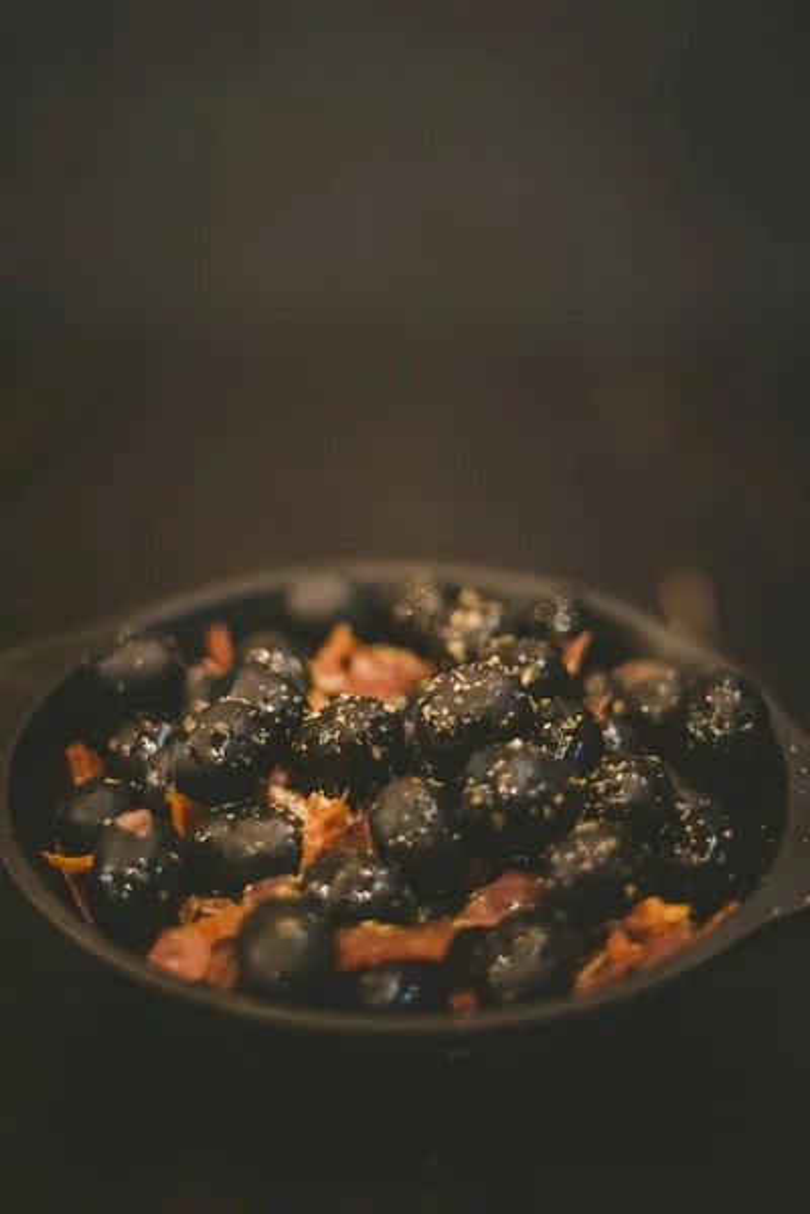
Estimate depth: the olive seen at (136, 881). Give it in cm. 33.2 cm
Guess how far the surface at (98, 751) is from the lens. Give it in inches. 15.0 in
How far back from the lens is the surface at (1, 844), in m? 0.333 m
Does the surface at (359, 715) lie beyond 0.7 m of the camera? no
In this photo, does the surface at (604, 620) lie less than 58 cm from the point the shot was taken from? yes
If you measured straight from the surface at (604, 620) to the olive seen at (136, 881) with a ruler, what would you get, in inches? 4.4 in
